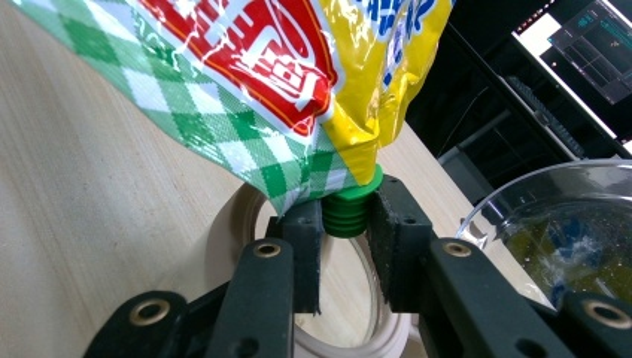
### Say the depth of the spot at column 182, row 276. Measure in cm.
17.3 cm.

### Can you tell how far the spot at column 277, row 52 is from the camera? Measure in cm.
6.7 cm.

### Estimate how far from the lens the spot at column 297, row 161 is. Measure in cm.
7.6 cm.

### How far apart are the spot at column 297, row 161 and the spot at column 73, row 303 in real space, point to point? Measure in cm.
13.3 cm.

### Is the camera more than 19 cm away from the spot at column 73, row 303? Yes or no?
No.

